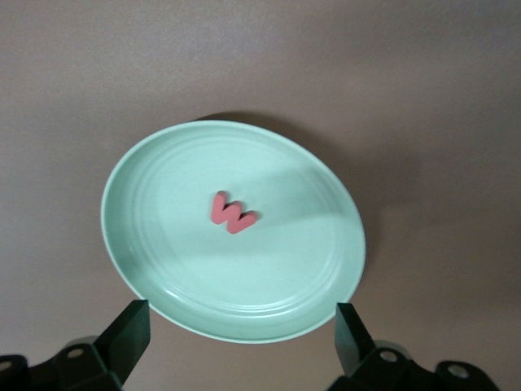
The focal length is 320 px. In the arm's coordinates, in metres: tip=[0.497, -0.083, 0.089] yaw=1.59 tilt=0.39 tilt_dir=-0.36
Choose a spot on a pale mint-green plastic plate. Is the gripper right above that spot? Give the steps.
Pale mint-green plastic plate: at (269, 283)
Going straight down, the gripper lands at: (267, 227)
Offset right in the picture ≈ 0.001 m
Offset up in the picture ≈ -0.057 m
Picture right, in the arm's axes = (cos(yaw), sin(yaw)) = (cos(1.59), sin(1.59)) = (-0.019, 1.000)
Picture up, in the arm's axes = (-sin(yaw), cos(yaw)) = (-1.000, -0.019)
Move = offset right × picture right + offset up × picture up = 0.001 × (-0.019, 1.000) + (-0.057) × (-1.000, -0.019) = (0.057, 0.002) m
Goal = tip + move = (0.497, -0.083) + (0.057, 0.002) = (0.554, -0.081) m
Length of the move = √(0.057² + 0.002²) = 0.057 m
Lined up (within 0.02 m)? 0.057 ≥ 0.02, so no
